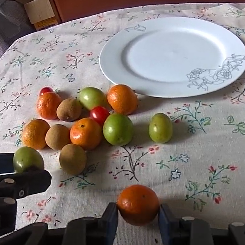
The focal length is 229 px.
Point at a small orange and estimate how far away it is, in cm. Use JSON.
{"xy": [137, 205], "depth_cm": 13.5}
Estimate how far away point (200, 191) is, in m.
0.183
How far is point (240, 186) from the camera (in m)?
0.178
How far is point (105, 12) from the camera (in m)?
0.402
